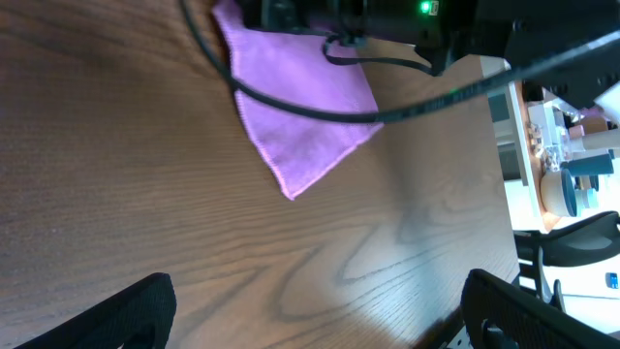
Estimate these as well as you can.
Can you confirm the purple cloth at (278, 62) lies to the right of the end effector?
No
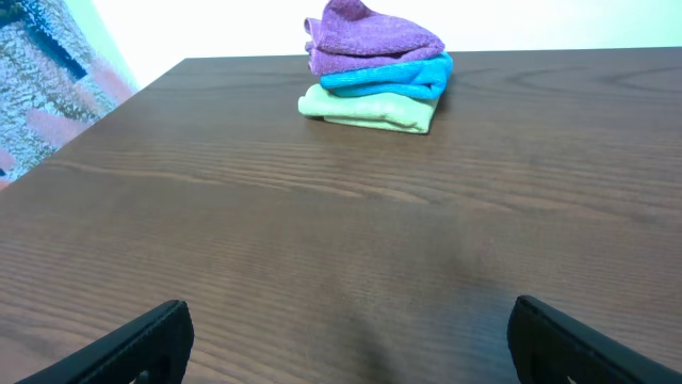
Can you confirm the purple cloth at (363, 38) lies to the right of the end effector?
Yes
